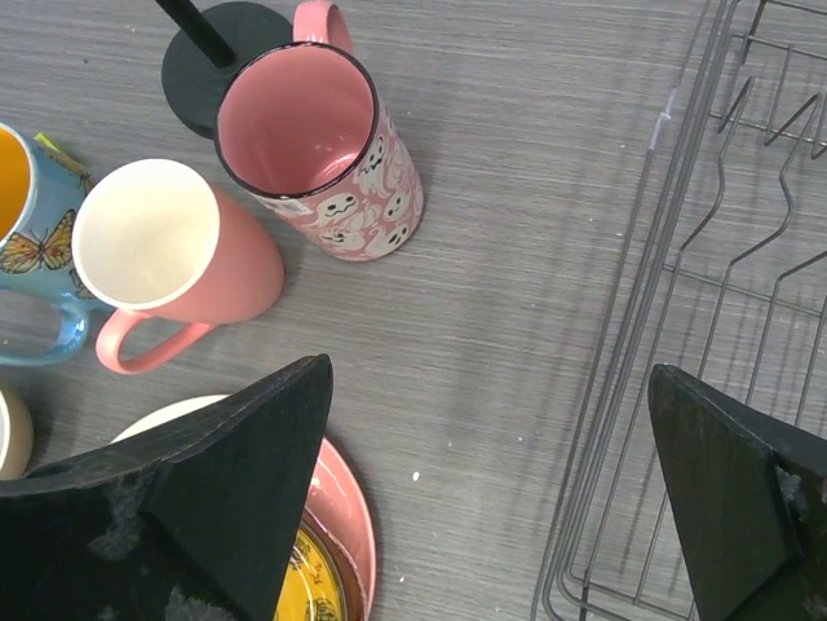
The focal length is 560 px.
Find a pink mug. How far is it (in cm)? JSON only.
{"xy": [313, 152], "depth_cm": 34.6}
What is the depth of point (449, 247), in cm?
38.2
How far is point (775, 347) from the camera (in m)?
0.352
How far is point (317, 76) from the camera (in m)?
0.294
